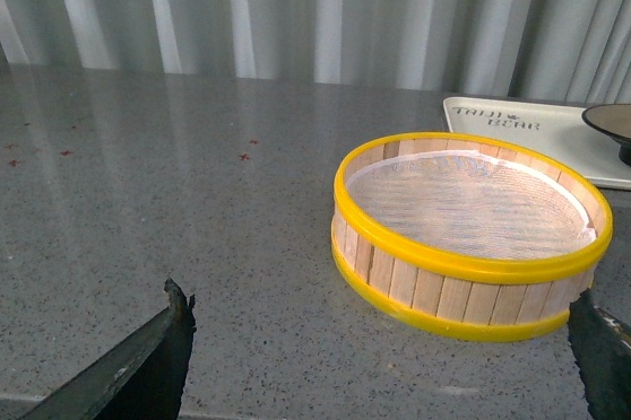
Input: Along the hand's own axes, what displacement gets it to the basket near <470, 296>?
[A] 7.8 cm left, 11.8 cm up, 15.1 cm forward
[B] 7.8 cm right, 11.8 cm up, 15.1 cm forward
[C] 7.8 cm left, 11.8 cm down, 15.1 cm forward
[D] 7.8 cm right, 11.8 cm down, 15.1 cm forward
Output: D
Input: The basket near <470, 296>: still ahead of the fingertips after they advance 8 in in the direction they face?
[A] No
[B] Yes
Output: A
